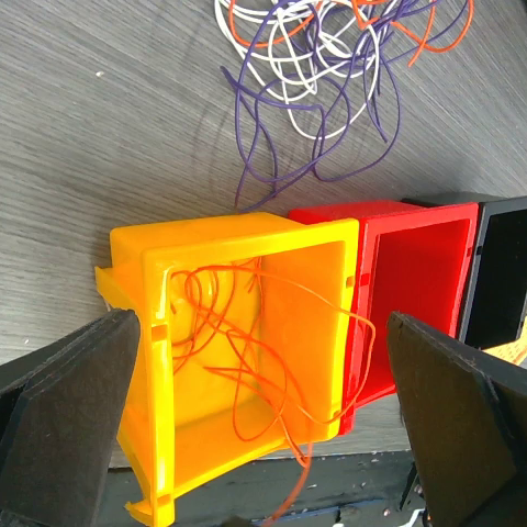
Which half of the photo, right or left, would you crop off to keep the part of the red bin near (415, 249)?
Left.

In a 1x2 grid whose cells are indexed by decreasing x, which cell contains the red bin near (415, 249), column 1 or column 0?
Column 0.

